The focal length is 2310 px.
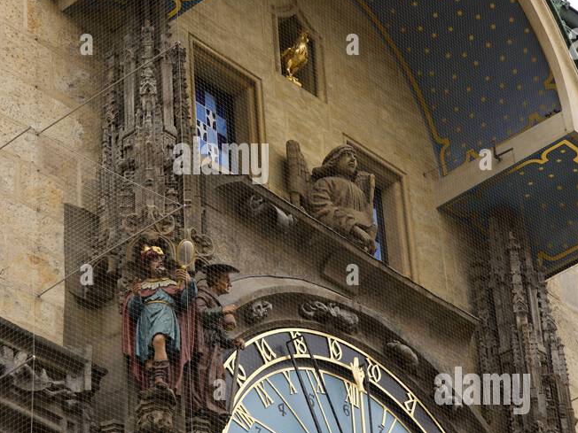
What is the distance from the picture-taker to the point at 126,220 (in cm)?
1112

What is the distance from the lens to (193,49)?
12750 millimetres

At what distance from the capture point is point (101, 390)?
10.8 m

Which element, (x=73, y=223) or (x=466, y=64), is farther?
(x=466, y=64)

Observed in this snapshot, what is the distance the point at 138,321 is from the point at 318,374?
159cm

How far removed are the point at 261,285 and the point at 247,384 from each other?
0.67m

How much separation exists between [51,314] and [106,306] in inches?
11.4

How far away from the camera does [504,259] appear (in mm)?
13639

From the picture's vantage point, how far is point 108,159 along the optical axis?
1157cm

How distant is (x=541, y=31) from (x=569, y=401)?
2159mm

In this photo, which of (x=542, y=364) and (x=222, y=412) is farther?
(x=542, y=364)

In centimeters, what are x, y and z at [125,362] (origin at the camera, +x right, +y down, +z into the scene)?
(-76, 68, 1072)

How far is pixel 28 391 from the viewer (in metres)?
10.5

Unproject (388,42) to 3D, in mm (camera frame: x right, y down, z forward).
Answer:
(607, -1058, 14073)

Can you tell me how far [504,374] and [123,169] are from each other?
2.86 metres

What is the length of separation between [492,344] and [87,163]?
9.59 feet

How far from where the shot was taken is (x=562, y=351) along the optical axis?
1335 cm

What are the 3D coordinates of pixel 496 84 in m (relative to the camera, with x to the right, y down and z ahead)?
(1.23, -0.78, 13.72)

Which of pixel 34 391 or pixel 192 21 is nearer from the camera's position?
pixel 34 391

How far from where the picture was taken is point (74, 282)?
11.1 meters

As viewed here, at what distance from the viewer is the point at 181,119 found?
11.6 m
